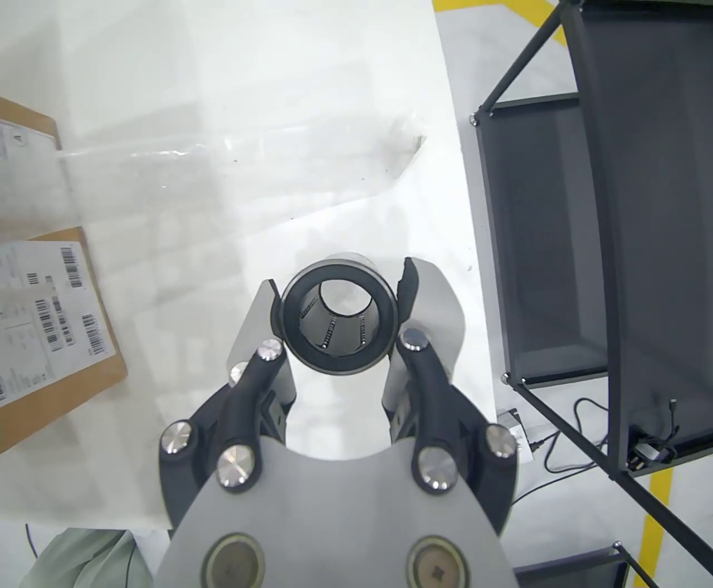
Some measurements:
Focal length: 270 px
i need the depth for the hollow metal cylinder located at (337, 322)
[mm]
Roughly 137 mm.
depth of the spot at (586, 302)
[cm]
Approximately 72.1 cm.
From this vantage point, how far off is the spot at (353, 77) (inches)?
I'd estimate 7.4 in.
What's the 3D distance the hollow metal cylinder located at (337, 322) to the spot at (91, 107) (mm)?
About 268 mm, straight-line.
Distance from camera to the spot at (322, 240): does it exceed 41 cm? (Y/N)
N
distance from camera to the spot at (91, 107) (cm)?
It's roughly 19.7 cm from the lens.
